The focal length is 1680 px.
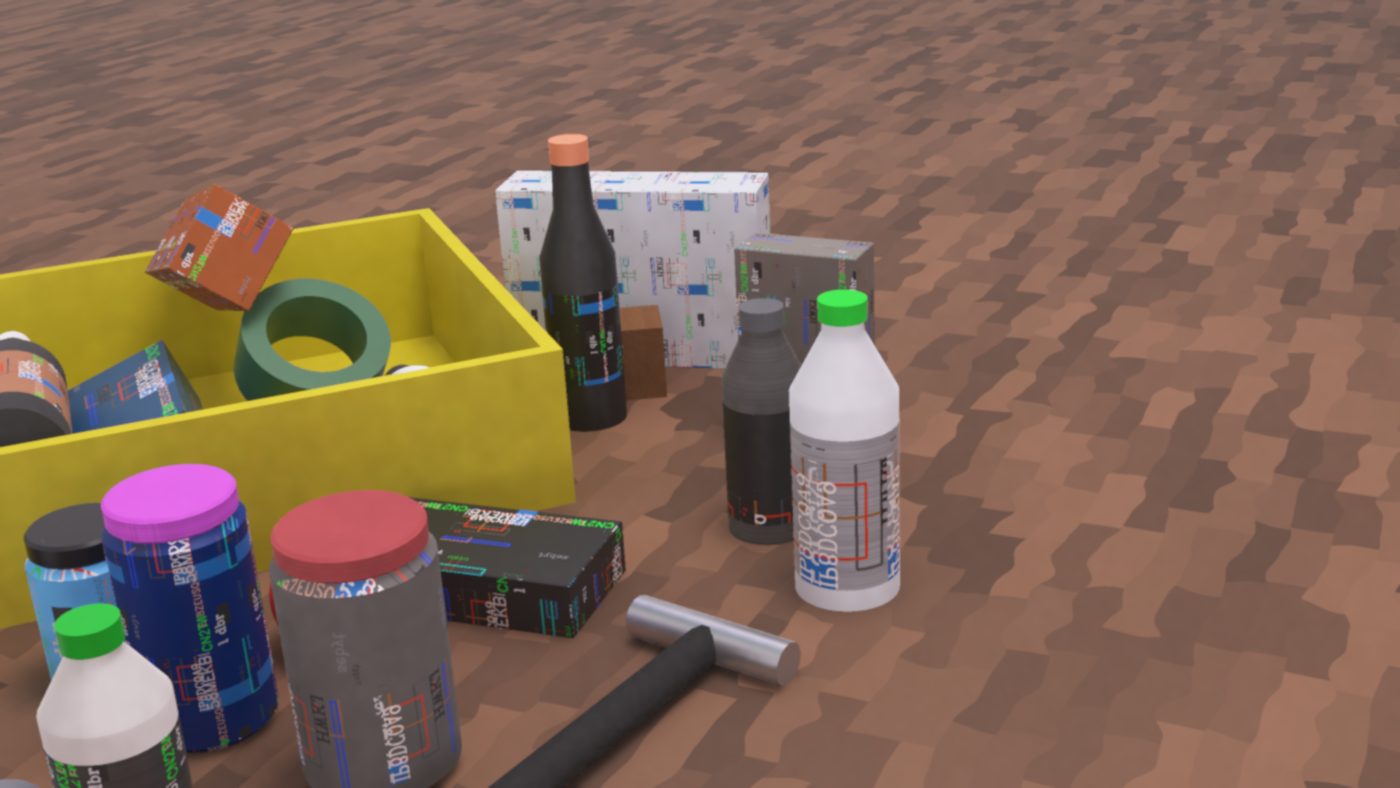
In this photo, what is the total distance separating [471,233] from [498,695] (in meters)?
0.942

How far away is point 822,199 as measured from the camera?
190.7 centimetres

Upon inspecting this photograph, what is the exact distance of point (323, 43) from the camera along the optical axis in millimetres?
2949

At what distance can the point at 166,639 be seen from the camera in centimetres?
91.7

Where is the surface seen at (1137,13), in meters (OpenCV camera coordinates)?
(0.738, -0.642, 2.830)

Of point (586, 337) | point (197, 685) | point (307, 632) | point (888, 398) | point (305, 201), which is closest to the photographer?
point (307, 632)

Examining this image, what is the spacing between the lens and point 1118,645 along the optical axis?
3.309 feet

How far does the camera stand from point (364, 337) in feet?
4.254

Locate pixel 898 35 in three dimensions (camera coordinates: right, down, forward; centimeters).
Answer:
(32.6, -59.0, 275.8)

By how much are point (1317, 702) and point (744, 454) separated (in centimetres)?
39.0

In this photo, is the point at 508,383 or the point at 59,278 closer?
the point at 508,383

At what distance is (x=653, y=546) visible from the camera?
1155 millimetres

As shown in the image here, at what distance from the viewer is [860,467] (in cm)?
102.3

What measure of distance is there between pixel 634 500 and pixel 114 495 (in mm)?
406

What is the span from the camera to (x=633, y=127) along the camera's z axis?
89.26 inches

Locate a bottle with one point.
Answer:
(109, 710)

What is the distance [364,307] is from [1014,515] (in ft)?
1.714

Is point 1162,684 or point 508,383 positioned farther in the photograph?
point 508,383
